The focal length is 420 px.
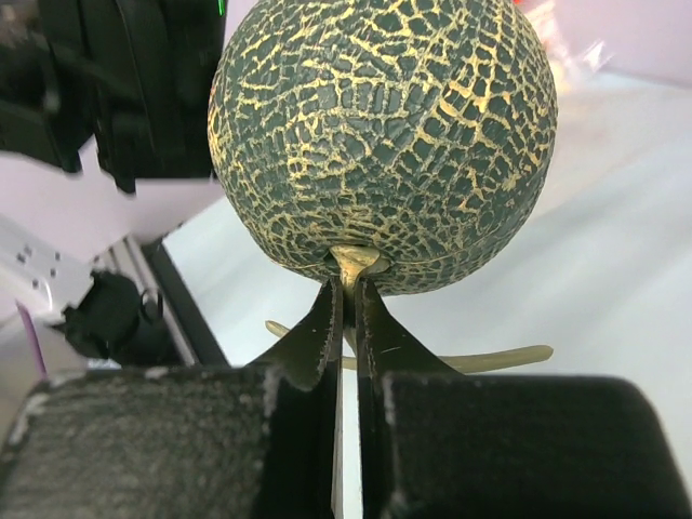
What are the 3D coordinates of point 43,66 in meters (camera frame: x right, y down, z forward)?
(-0.149, -0.090, 0.186)

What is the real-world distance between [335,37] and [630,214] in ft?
1.725

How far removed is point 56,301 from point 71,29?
12.74 inches

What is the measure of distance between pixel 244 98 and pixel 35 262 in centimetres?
40.3

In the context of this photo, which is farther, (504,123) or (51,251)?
(51,251)

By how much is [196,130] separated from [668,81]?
650 millimetres

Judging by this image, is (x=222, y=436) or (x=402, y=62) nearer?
(x=222, y=436)

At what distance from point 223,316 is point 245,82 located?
50.8 cm

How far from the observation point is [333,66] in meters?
0.092

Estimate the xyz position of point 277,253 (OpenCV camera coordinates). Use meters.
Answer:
(-0.026, -0.001, 0.134)

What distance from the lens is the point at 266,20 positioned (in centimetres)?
10.2

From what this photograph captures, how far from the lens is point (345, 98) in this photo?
0.302 ft

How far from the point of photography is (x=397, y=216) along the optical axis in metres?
0.105

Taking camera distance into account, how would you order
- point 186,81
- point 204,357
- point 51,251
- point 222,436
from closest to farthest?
1. point 222,436
2. point 186,81
3. point 51,251
4. point 204,357

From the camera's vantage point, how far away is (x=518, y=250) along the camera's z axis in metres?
0.511

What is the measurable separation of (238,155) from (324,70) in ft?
0.113

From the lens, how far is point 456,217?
0.109m

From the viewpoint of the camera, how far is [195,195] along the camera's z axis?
0.746 metres

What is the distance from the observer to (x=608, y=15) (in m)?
0.560

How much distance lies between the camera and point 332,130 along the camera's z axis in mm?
94

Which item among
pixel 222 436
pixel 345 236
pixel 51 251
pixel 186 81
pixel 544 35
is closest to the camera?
pixel 222 436

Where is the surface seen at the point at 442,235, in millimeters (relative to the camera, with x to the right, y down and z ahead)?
(24, -6, 113)

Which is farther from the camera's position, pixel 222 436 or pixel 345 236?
pixel 345 236
